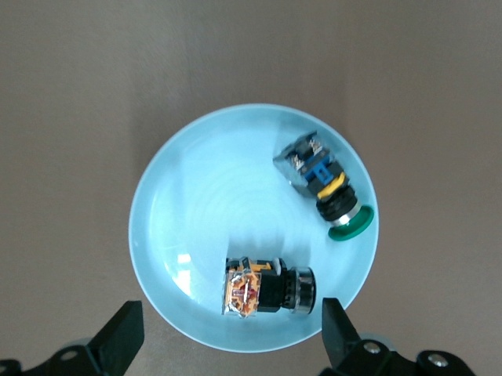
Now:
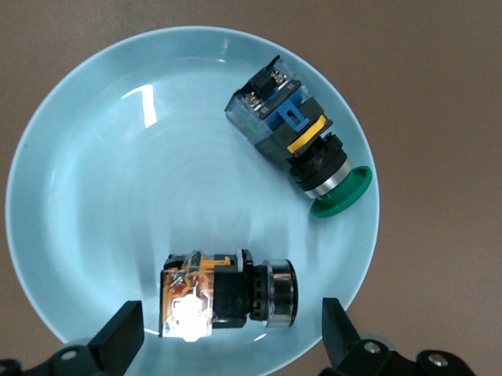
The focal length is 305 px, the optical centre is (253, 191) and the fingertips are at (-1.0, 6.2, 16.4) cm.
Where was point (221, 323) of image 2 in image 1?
[263, 308]
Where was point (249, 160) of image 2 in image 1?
[287, 195]
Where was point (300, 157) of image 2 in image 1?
[326, 202]
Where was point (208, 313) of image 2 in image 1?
[255, 301]
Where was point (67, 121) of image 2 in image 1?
[166, 164]
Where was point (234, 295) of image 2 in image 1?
[274, 290]
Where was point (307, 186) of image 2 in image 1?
[328, 218]
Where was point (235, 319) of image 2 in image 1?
[273, 306]
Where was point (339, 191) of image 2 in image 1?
[350, 224]
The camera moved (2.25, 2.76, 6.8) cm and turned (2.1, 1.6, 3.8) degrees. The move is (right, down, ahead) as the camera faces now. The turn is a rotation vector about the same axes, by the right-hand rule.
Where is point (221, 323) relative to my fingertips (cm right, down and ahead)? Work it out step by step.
In image 1: (263, 308)
Lens distortion: small
Corrected for the turn = (263, 308) rotated by (-2.1, -1.6, -3.8) degrees = (263, 320)
Disparity in x = 263 - 221 = 42 px
Pixels from centre = 263 - 253 = 10 px
Depth = (focal length * move right - pixels from centre * move ahead) / disparity = (305 * 2.25 - 10 * 6.8) / 42 = (686.25 - 68) / 42 = 618.25 / 42 = 14.7 cm
Right of the camera = (x - centre x) * depth / focal length = (221 - 253) * 14.7 / 305 = -1.5 cm
Down from the camera = (y - centre y) * depth / focal length = (323 - 191) * 14.7 / 305 = 6.4 cm
Offset = (right, down, depth) - fingertips = (-1.5, 6.4, 14.7) - (-1.0, 6.2, 16.4) = (-0.5, 0.2, -1.7) cm
Would closing now pinch that exact spot? yes
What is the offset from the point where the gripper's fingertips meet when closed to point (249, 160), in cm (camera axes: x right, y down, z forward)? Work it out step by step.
In image 1: (287, 195)
Lens distortion: small
Corrected for the turn = (287, 195) rotated by (-2.1, -1.6, -3.8) degrees = (279, 204)
Disparity in y = 204 - 160 = 44 px
Pixels from centre = 204 - 191 = 13 px
Depth = (focal length * move down - pixels from centre * move ahead) / disparity = (305 * 2.76 - 13 * 6.8) / 44 = (841.8 - 88.4) / 44 = 753.4 / 44 = 17.1 cm
Right of the camera = (x - centre x) * depth / focal length = (249 - 253) * 17.1 / 305 = -0.2 cm
Down from the camera = (y - centre y) * depth / focal length = (160 - 191) * 17.1 / 305 = -1.7 cm
Offset = (right, down, depth) - fingertips = (-0.2, -1.7, 17.1) - (-1.0, 6.2, 16.4) = (0.8, -7.9, 0.7) cm
Would closing now pinch that exact spot? no
